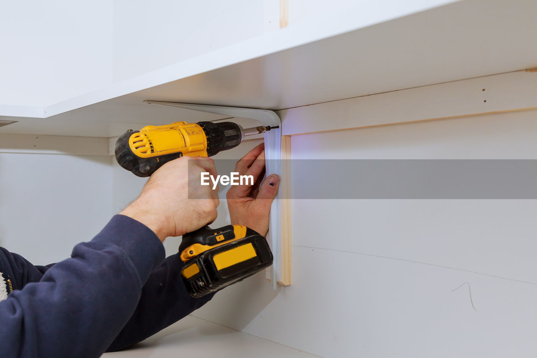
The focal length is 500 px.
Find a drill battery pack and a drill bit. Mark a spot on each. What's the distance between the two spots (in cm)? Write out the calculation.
Drill battery pack: at (222, 257), depth ≈ 57.9 cm
Drill bit: at (258, 130), depth ≈ 67.7 cm
Difference across the image ≈ 16.2 cm
Depth difference = 67.7 − 57.9 = 9.8 cm
Distance = √(difference across the image² + depth difference²) = √(16.2² + 9.8²) = 18.9 cm
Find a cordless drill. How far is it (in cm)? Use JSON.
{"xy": [203, 242], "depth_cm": 59.2}
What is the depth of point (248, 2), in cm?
74.7
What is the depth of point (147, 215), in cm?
50.4
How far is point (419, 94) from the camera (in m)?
0.55
